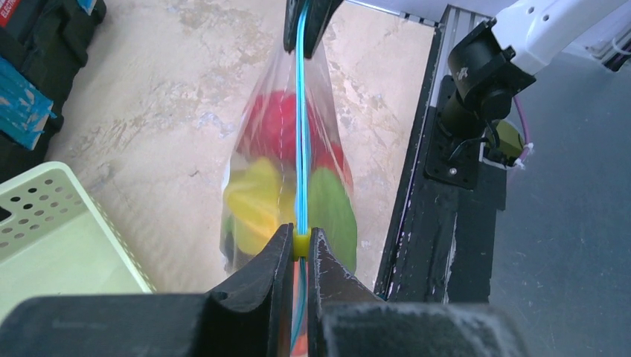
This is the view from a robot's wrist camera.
point (506,103) z distance from camera (meters) ... 0.359
point (289,226) observed depth (meters) ... 0.138
depth of point (199,144) (meters) ... 0.430
point (326,242) camera depth (meters) ... 0.119
3D dist point (199,144) to point (326,242) (meters) ... 0.358
point (206,33) distance from point (556,251) (meters) ... 0.603
measured depth of point (206,33) (meters) ... 0.533
